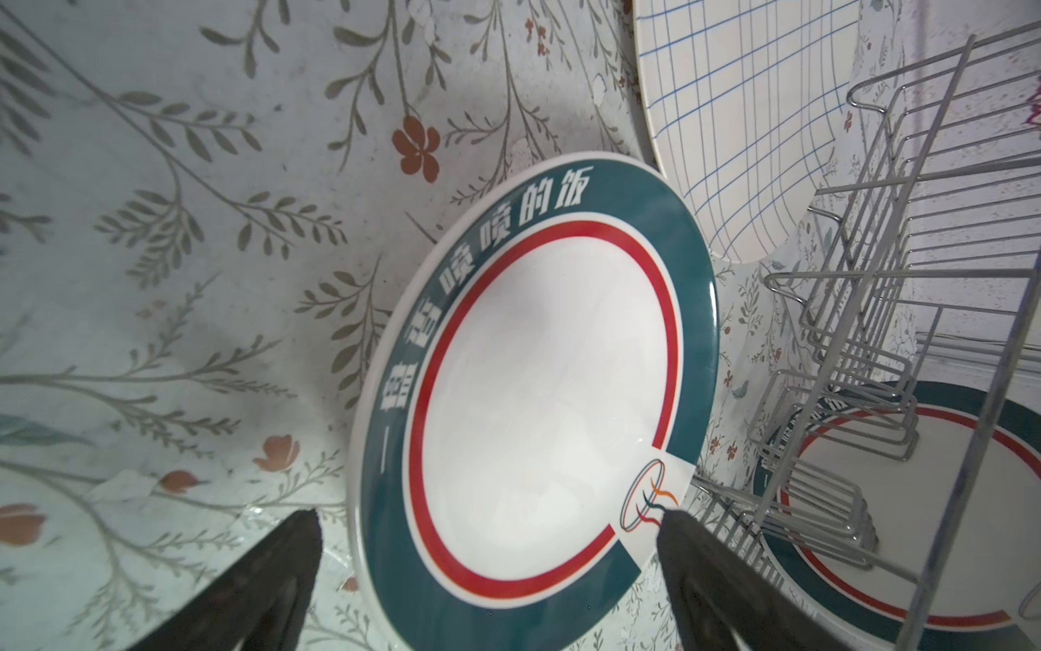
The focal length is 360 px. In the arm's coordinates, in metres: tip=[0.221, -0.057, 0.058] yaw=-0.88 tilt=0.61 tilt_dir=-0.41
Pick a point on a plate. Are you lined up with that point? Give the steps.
Plate: pixel (537, 403)
Going straight down, the gripper lands at: (429, 463)
Offset right in the picture ≈ 0.053 m
Offset up in the picture ≈ 0.005 m
Picture right, in the arm's axes = (cos(yaw), sin(yaw)) = (cos(-0.88), sin(-0.88)) = (0.637, -0.771)
Picture up, in the arm's axes = (-sin(yaw), cos(yaw)) = (0.771, 0.637)
Move = offset right × picture right + offset up × picture up = 0.053 × (0.637, -0.771) + 0.005 × (0.771, 0.637) = (0.038, -0.038) m
Goal = tip + move = (0.221, -0.057) + (0.038, -0.038) = (0.259, -0.095) m
Length of the move = √(0.038² + (-0.038)²) = 0.054 m
Lined up (within 0.02 m)? 0.054 ≥ 0.02, so no
